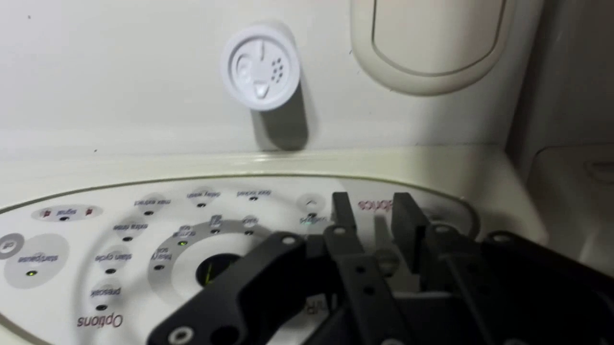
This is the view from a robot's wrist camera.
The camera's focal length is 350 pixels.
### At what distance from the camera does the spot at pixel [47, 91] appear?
About 0.258m.

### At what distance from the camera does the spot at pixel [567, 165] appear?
About 0.299m.

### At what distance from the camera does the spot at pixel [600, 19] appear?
About 0.259m.

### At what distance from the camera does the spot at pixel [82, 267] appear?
About 0.223m.

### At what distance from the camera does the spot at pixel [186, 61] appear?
About 0.255m.

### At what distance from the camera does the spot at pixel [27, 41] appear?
About 0.243m.

